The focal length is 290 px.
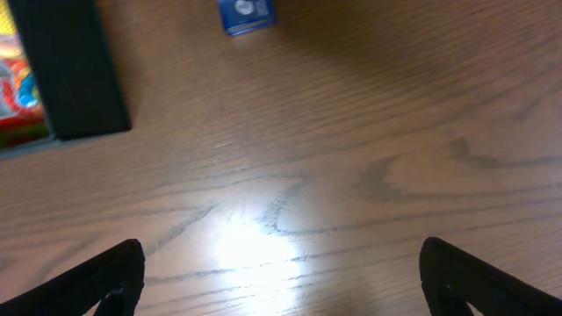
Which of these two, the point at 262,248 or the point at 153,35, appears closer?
the point at 153,35

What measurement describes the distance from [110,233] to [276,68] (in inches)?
8.08

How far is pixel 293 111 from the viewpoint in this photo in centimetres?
23.3

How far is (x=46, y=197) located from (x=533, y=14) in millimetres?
426

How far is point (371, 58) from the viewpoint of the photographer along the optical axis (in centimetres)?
22.4

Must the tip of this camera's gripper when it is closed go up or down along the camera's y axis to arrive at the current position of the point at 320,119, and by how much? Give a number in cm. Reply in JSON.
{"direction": "up", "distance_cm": 6.5}

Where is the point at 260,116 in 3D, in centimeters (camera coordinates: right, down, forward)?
(-1.5, -3.3, 23.4)

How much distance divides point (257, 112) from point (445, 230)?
0.191 meters

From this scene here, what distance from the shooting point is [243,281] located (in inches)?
10.16

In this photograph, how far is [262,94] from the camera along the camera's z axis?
23.1cm

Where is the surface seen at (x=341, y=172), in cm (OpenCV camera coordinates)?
(5.3, 1.3, 24.0)

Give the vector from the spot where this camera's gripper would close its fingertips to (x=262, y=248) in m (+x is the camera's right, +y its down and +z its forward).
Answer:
(-0.014, 0.047, 0.158)

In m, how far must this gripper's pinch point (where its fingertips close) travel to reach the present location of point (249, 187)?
0.151

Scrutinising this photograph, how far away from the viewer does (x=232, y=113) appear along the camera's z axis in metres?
0.234

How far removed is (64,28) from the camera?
0.601ft

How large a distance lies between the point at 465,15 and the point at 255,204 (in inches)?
8.80

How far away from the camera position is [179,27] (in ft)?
0.736

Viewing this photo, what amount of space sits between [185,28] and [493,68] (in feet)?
0.803

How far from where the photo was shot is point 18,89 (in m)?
0.199

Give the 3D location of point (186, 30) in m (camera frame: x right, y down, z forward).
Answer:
(-0.073, -0.100, 0.225)

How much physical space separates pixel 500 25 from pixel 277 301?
0.294 metres

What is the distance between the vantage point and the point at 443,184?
0.784ft

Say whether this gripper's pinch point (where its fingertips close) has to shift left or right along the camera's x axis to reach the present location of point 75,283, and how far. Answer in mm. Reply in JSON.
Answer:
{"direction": "left", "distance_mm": 48}
